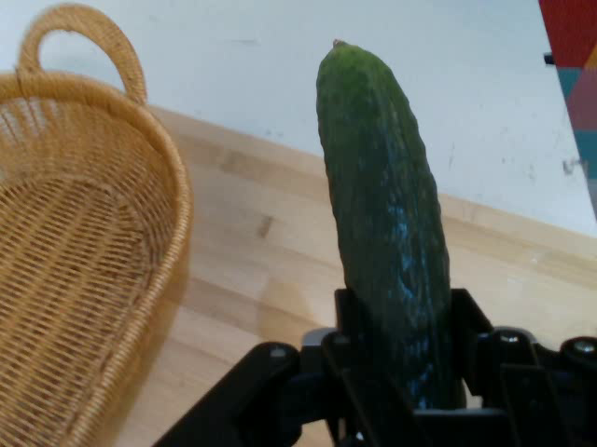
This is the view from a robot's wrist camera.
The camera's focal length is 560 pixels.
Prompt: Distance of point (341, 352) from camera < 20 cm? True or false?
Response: true

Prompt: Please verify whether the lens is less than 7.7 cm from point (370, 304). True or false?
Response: false

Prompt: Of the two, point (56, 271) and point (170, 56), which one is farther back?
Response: point (170, 56)

